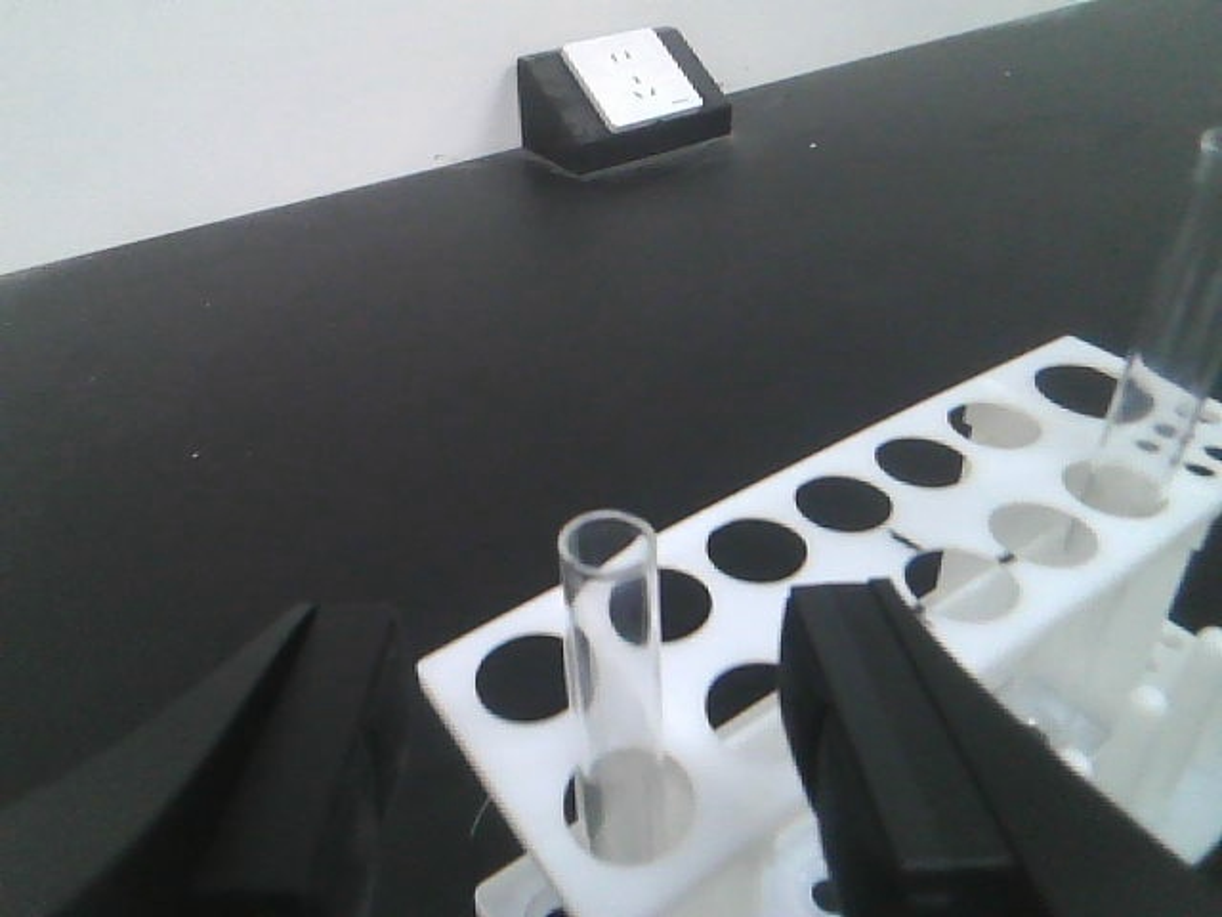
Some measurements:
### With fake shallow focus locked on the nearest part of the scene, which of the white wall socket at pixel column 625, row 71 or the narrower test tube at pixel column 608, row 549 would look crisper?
The narrower test tube

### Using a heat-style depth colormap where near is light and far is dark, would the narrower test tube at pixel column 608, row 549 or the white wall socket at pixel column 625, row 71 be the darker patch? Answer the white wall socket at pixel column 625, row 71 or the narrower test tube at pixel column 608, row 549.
The white wall socket

